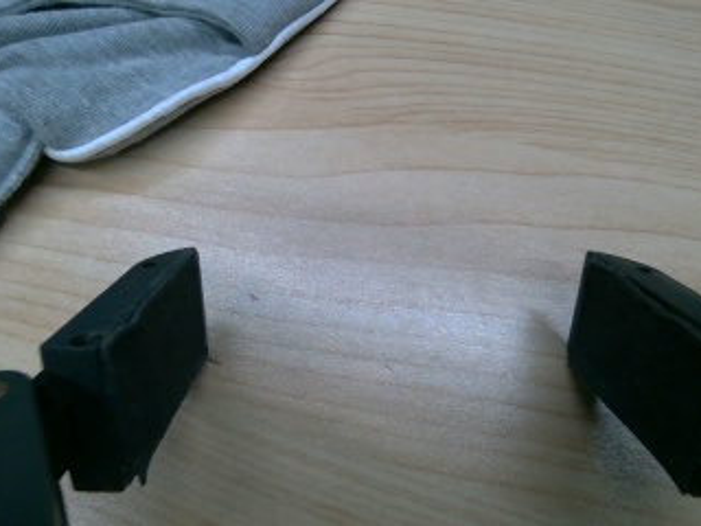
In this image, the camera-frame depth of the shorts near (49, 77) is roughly 12 centimetres.
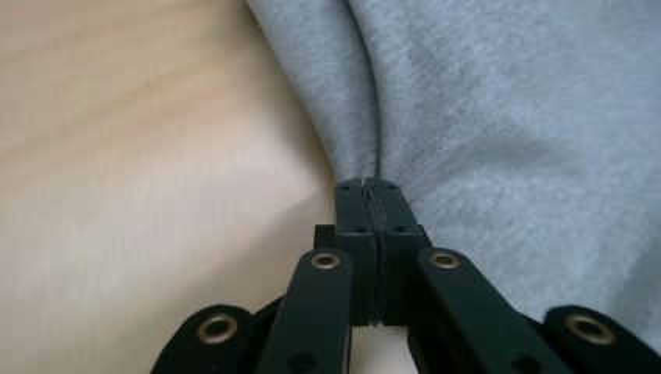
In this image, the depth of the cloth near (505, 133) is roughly 12 centimetres.
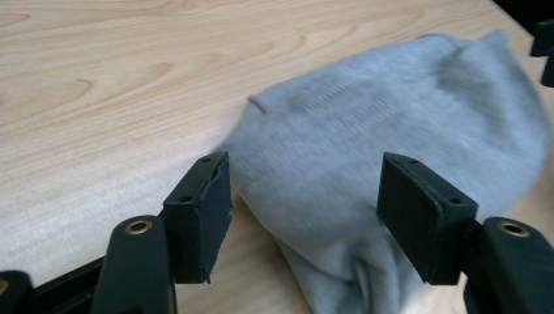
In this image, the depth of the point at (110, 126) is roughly 16 centimetres.
